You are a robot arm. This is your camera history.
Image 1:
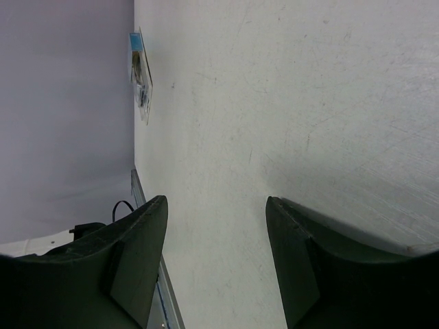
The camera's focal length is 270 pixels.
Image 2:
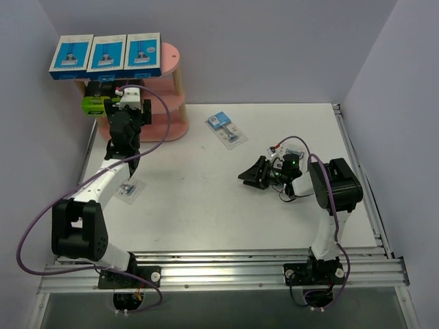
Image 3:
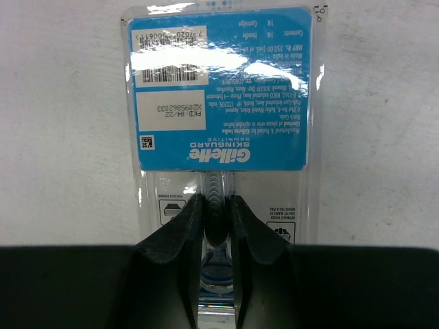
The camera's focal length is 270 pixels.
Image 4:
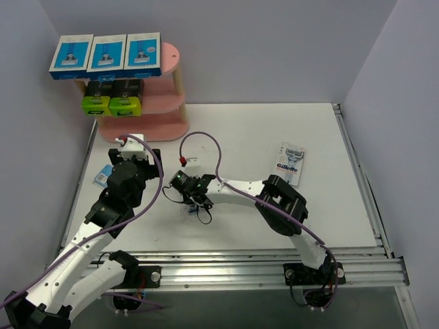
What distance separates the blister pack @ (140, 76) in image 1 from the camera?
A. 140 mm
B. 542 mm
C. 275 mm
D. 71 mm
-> B
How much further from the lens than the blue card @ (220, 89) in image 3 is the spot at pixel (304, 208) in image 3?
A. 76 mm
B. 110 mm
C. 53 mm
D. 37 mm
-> D
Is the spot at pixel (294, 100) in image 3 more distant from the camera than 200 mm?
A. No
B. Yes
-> A
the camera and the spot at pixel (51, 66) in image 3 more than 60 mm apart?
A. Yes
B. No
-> A
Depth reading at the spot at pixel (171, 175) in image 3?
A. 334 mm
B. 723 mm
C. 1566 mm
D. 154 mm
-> D
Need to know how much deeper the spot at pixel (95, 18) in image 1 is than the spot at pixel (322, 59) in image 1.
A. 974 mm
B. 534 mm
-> B
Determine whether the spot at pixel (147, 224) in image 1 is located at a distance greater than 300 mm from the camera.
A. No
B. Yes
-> A
